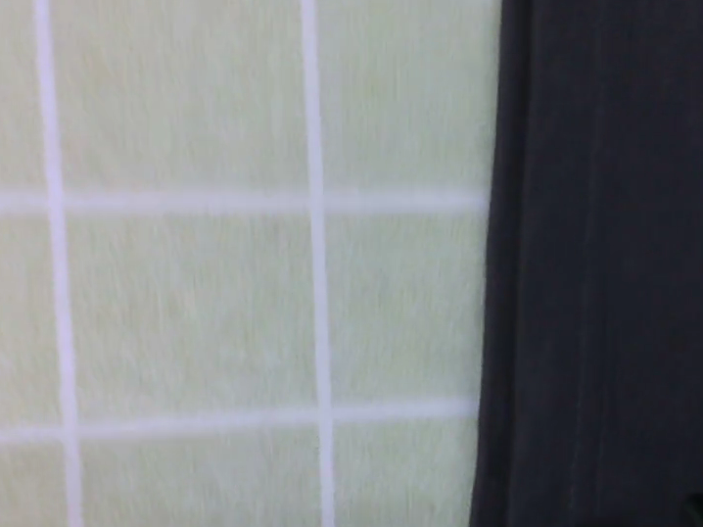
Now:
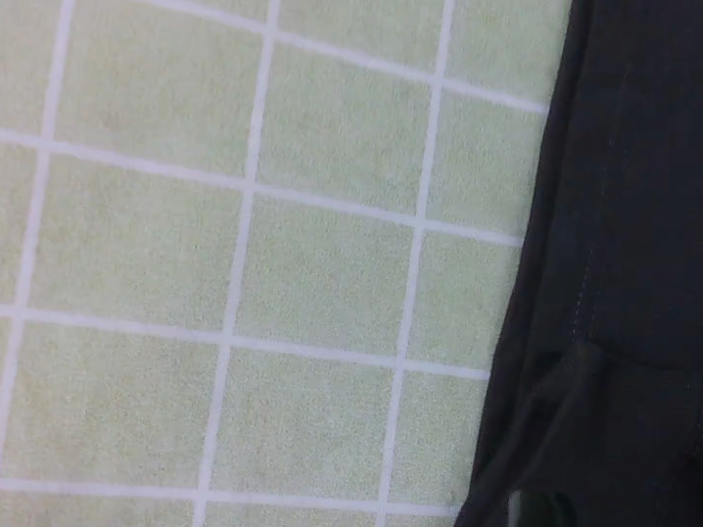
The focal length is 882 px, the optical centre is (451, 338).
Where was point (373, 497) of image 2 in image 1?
out of view
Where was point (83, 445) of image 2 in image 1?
out of view
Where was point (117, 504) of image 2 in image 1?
out of view
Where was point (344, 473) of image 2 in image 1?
out of view
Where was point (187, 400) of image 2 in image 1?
out of view
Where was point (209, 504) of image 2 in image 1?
out of view
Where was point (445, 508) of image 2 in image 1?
out of view
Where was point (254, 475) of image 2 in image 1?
out of view
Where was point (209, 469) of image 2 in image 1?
out of view
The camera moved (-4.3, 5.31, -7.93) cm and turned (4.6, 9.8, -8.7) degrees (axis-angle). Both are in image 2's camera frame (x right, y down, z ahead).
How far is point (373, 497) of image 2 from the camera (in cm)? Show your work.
Match in image 1: out of view, so can't triangulate
Depth by eye: about 24.7 cm
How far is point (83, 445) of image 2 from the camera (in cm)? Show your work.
Match in image 1: out of view, so can't triangulate
Depth by eye: about 21.8 cm
